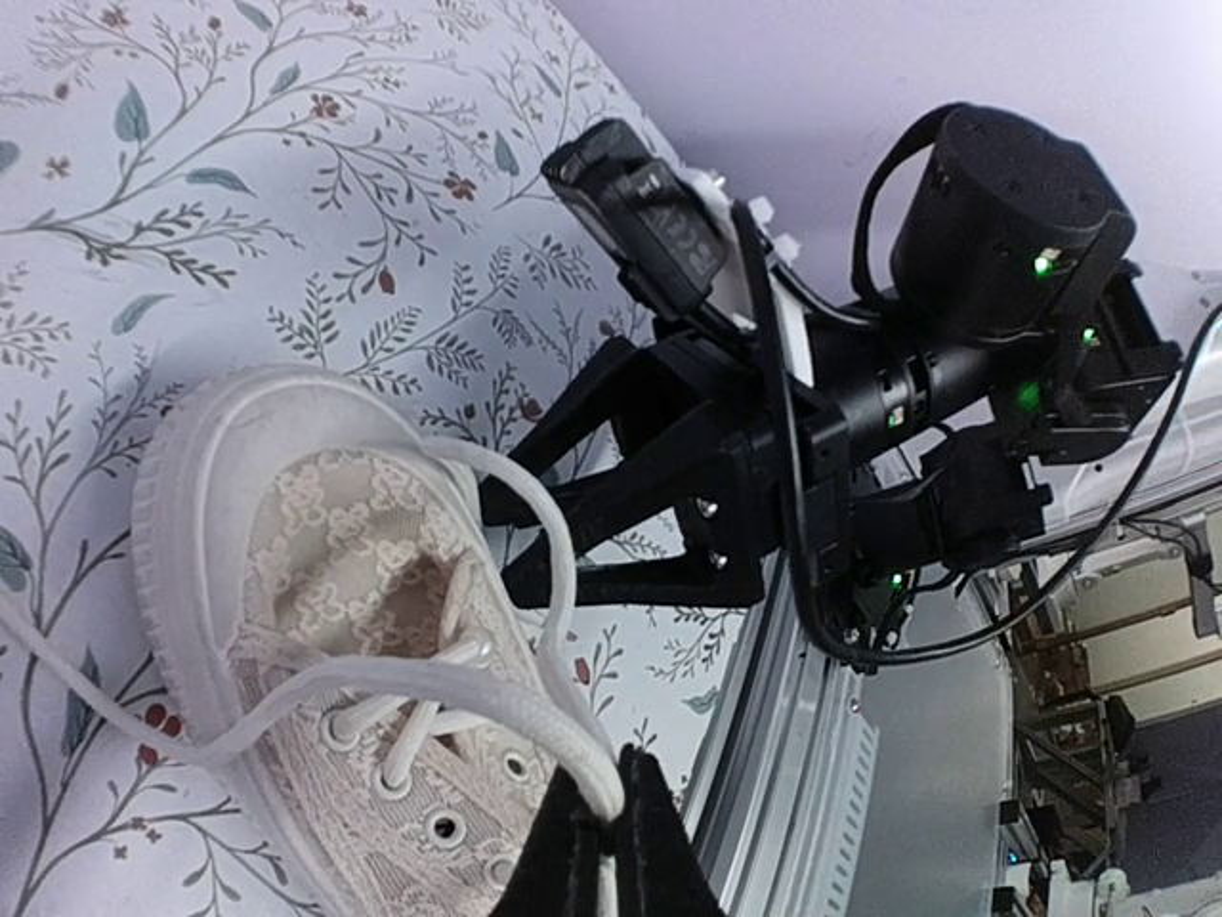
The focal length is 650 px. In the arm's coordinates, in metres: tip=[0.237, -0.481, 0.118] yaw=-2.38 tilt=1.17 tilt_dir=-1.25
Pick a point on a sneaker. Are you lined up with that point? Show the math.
Sneaker: pixel (367, 606)
Spot straight below the gripper: (429, 776)
Error right in the image ≈ -0.014 m
Error up in the image ≈ 0.039 m
Image right, in the arm's axes = (cos(yaw), sin(yaw)) = (cos(-2.38), sin(-2.38)) = (-0.724, -0.690)
Image up, in the arm's axes = (-sin(yaw), cos(yaw)) = (0.690, -0.724)
Move = error right × image right + error up × image up = -0.014 × (-0.724, -0.690) + 0.039 × (0.690, -0.724) = (0.037, -0.019) m
Goal = tip + move = (0.237, -0.481) + (0.037, -0.019) = (0.274, -0.500) m
Distance to move = √(0.037² + (-0.019)²) = 0.042 m
Lined up (within 0.02 m)? 0.042 ≥ 0.02, so no
